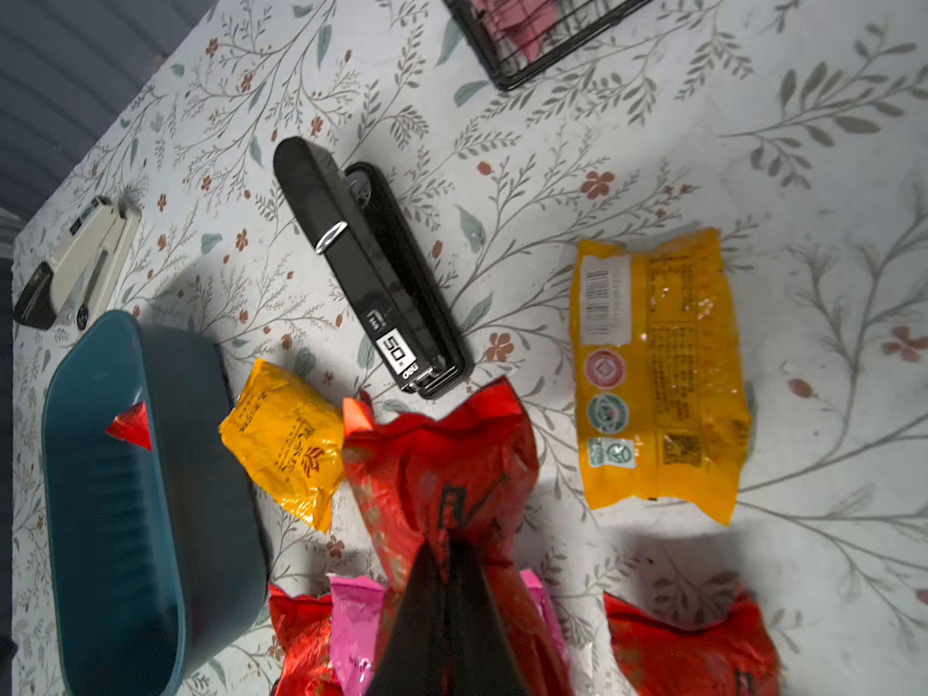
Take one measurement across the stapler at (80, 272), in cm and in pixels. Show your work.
Real size ≈ 14.3 cm
Edge pixels: (45, 329), (123, 206)
Size in the image = √((123 − 45)² + (329 − 206)²) = 146 px
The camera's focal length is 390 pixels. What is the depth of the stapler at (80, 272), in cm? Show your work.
Distance from the camera = focal length × real size ÷ size in the image = 390 × 14.3 ÷ 146 = 38.2 cm
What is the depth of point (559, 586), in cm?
19.5
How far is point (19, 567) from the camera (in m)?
0.486
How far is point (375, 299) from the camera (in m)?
0.204
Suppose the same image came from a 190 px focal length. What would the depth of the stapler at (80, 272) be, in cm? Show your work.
Distance from the camera = focal length × real size ÷ size in the image = 190 × 14.3 ÷ 146 = 18.6 cm
